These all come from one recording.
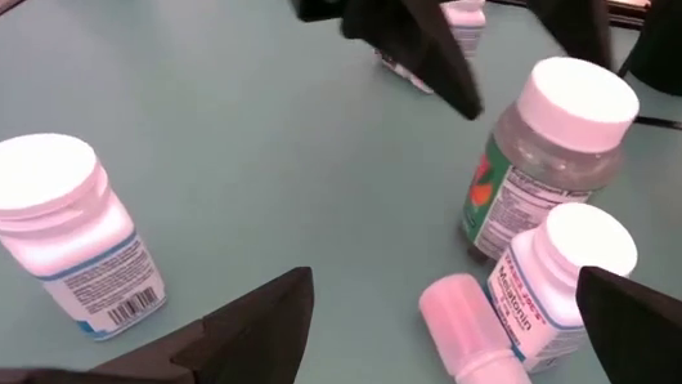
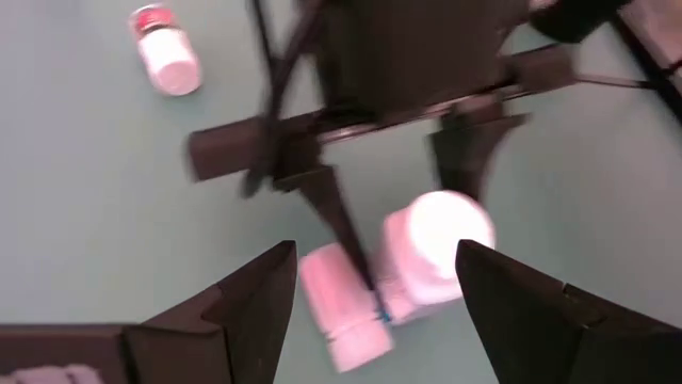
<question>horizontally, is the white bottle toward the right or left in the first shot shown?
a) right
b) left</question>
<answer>b</answer>
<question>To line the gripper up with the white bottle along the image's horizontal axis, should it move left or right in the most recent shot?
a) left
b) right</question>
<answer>b</answer>
